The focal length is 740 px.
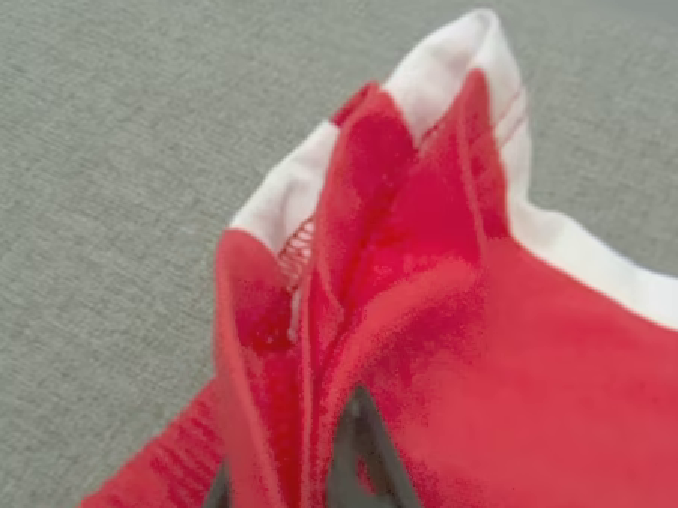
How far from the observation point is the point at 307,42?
24.8cm

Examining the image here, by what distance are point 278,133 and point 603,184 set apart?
0.090 metres

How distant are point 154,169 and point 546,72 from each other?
0.405 feet

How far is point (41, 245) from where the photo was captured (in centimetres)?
19.2

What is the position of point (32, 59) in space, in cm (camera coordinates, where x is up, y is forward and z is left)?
(6.2, 24.4, 9.9)

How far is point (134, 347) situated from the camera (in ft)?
0.561

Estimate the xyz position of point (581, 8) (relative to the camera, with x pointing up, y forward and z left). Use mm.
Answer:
(86, 277, -85)

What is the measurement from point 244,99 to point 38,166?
0.062 meters

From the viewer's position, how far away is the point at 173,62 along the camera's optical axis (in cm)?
24.2

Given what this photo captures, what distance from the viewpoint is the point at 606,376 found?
0.464 feet

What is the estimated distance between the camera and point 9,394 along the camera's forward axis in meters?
0.164

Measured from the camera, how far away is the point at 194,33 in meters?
0.253

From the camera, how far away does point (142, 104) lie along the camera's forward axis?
0.748 ft

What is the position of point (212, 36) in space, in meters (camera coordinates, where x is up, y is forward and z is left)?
(0.070, 0.251, 0.041)

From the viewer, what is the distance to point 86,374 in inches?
6.58

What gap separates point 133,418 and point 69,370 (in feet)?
0.069
